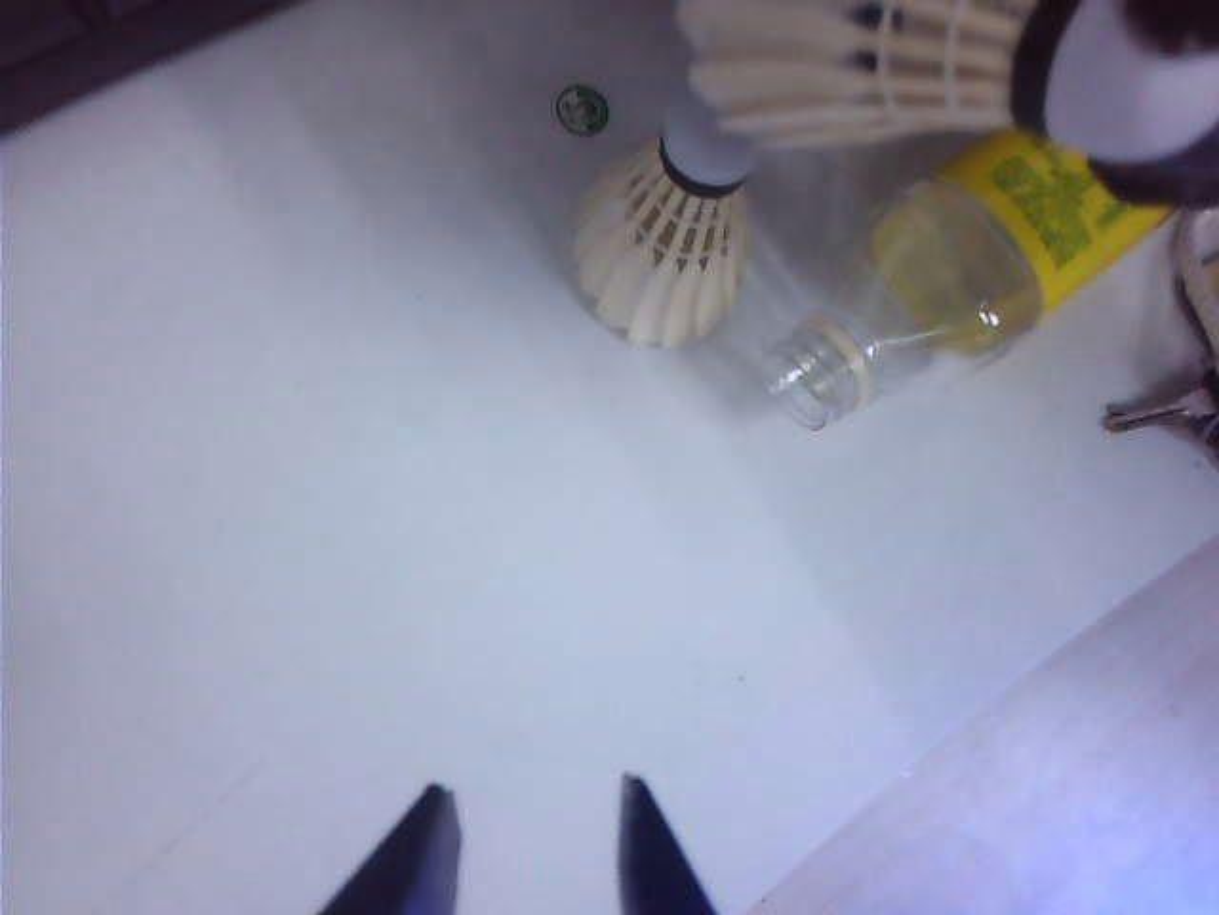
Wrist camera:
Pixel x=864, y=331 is 4 centimetres above the table.
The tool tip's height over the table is 17 centimetres.
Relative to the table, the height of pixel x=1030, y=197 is 6 centimetres.
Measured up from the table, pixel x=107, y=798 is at 0 centimetres.
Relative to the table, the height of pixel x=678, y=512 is 0 centimetres.
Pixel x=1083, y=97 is 17 centimetres above the table.
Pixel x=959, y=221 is 5 centimetres above the table.
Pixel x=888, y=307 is 4 centimetres above the table.
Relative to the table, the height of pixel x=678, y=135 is 7 centimetres.
